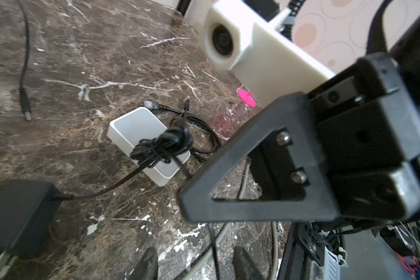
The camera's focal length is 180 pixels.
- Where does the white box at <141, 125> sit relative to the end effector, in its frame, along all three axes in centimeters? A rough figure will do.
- left 7 cm, up 1 cm and forward 18 cm
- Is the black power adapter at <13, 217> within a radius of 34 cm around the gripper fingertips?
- yes
